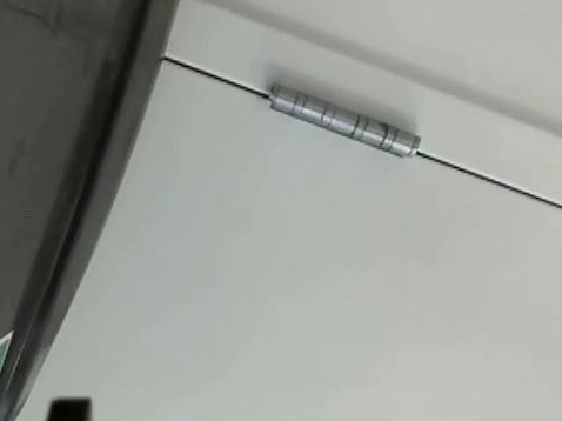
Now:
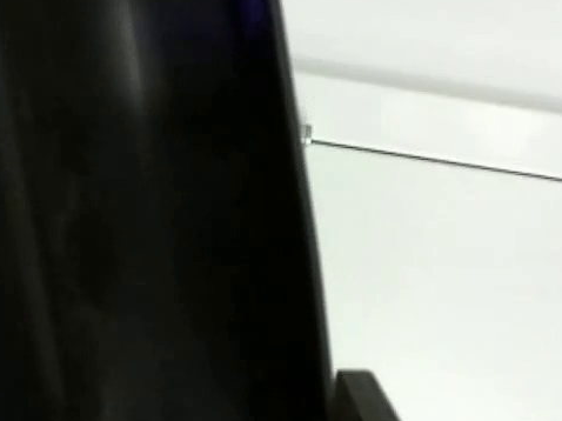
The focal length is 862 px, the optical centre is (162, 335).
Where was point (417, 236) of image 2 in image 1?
[500, 268]
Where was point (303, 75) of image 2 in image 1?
[425, 88]
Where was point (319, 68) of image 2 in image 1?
[441, 85]
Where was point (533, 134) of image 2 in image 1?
out of view
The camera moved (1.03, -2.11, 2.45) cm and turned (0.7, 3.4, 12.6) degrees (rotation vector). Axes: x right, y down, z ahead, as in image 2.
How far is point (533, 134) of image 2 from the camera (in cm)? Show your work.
In image 1: out of view, so can't triangulate
Depth ~ 65.5 cm
